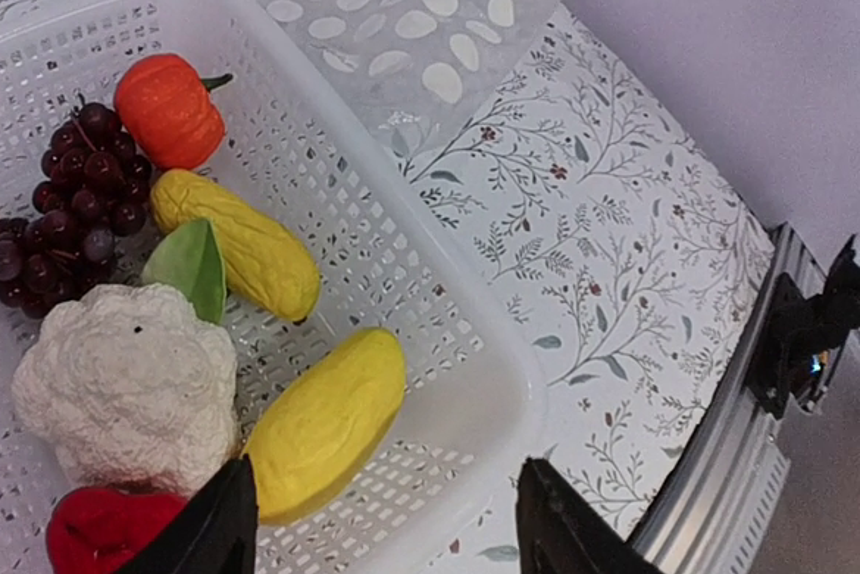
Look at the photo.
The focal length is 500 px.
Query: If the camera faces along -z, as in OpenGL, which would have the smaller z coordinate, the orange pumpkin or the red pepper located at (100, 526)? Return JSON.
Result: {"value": "the orange pumpkin"}
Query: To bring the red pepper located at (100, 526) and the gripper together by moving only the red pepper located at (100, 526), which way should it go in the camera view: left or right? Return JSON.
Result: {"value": "right"}
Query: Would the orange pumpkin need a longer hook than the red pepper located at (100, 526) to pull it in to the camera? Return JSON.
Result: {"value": "yes"}
